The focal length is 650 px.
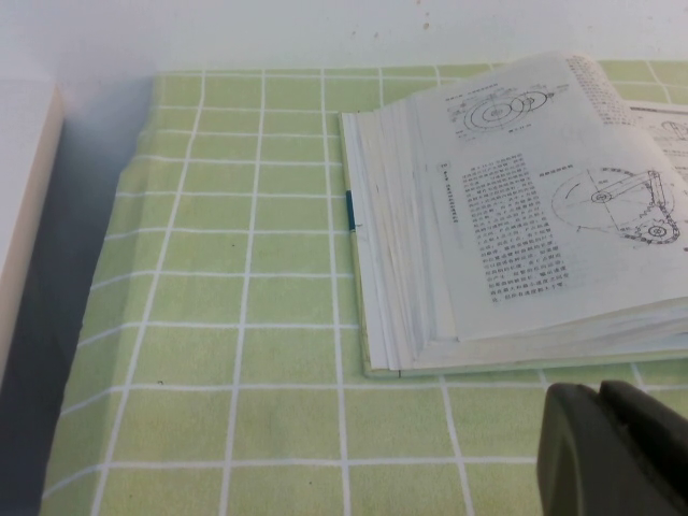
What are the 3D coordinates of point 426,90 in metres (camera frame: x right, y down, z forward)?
(0.071, -0.144, 0.535)

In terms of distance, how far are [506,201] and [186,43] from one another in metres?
0.32

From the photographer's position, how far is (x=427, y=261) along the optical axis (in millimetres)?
381

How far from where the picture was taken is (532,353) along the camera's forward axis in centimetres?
32.3

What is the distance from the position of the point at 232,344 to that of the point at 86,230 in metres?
0.41

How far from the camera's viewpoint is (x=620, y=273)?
1.058ft

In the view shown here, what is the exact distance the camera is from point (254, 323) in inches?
13.77

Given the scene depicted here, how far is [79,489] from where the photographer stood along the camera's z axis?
27.5cm

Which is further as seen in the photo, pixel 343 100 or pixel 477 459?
pixel 343 100

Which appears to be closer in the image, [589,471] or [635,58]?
[589,471]

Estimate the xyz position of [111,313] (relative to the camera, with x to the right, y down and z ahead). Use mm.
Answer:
(-125, 26, 357)

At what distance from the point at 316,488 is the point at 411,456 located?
4.5cm

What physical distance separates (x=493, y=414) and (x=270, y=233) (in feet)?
0.59

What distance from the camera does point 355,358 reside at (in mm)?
332

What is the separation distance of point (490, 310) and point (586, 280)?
4.9 centimetres

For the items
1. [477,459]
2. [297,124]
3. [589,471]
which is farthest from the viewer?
[297,124]

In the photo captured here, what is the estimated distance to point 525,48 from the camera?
605 millimetres

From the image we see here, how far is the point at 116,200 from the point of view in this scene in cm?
44.0

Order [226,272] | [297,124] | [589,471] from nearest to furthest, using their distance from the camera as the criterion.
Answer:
[589,471] → [226,272] → [297,124]

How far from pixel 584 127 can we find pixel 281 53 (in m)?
0.28

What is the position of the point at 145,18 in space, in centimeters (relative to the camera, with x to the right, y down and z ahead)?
(-16.1, -20.5, 54.1)

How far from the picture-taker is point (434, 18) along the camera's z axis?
0.57 metres

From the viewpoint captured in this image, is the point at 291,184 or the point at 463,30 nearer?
the point at 291,184
